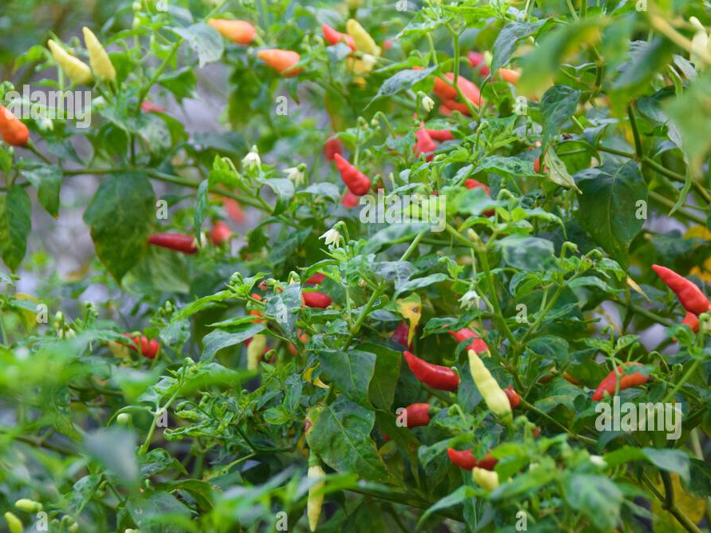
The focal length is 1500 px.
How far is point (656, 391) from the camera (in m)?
0.636
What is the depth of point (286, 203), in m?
0.753
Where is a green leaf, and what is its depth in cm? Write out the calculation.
Position in the image: (121, 220)
Endpoints: (114, 277), (128, 172)
Size in pixels = sqrt((128 - 114)**2 + (277 - 172)**2) = 106 px
Actual size ~ 5.7 cm
Depth = focal length * actual size / size in pixels = 1500 * 5.7 / 106 = 80.7 cm
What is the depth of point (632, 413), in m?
0.628
